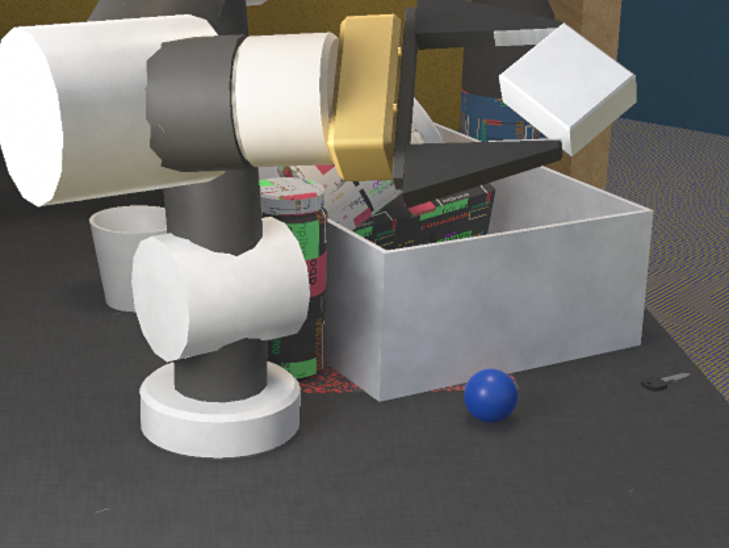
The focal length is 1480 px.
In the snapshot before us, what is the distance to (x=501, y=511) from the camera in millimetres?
976

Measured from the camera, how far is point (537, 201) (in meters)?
1.353

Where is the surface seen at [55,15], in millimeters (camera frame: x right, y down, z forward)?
(-386, -324, 1854)

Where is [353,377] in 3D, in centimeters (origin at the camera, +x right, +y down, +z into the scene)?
(-0.8, 8.2, 116.7)

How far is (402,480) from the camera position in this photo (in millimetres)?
1015

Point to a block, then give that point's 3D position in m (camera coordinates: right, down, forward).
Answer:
(568, 88), at (0.096, -0.088, 0.699)

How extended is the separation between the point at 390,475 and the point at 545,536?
0.416ft

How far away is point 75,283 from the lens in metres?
1.368

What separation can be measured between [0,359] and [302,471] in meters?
0.310

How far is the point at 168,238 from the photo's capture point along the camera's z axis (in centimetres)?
101.5

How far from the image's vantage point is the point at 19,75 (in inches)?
28.77

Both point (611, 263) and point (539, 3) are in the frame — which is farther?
point (539, 3)

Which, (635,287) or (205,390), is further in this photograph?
(635,287)

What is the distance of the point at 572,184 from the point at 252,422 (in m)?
0.421

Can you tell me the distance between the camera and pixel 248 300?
1.014 m

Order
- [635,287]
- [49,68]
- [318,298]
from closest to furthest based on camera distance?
[49,68]
[318,298]
[635,287]

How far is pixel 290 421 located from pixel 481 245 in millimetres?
209

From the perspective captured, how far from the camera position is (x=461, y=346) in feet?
3.812

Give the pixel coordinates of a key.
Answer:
(662,383)

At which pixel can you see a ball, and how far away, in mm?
(490, 396), 1084 mm
